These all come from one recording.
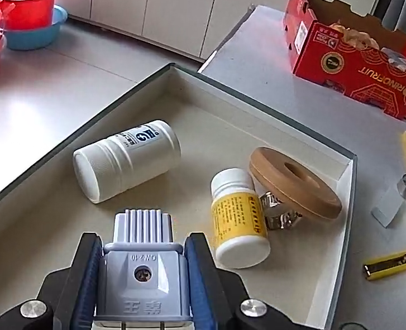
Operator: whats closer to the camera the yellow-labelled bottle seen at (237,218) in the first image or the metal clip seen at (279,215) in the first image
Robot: the yellow-labelled bottle
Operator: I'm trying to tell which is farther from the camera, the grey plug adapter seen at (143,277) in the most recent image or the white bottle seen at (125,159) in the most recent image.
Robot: the white bottle
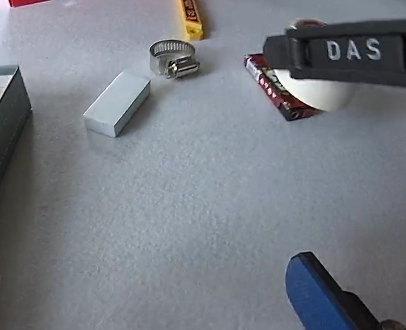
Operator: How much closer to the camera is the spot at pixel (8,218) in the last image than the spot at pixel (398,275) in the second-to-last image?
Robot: 0.108 m
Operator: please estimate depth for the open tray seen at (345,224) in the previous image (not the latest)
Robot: 0.243 m
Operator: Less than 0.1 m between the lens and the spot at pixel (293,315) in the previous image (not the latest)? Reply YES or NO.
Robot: NO
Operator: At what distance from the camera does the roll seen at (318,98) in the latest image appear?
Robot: 0.179 m
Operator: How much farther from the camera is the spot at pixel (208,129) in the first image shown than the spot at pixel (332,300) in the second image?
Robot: 0.238 m
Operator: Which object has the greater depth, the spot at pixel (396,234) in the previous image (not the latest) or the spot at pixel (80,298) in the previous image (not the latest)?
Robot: the spot at pixel (396,234) in the previous image (not the latest)
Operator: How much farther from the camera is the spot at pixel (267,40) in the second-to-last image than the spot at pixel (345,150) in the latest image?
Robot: 0.327 m
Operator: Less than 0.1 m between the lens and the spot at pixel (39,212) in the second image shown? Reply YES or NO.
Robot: NO
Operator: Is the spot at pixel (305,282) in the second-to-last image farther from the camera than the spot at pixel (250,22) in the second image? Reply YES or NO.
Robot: NO
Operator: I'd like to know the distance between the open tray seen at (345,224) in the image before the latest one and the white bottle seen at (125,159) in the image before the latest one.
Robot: 0.169 m
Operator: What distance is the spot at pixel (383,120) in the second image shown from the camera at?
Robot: 0.241 m
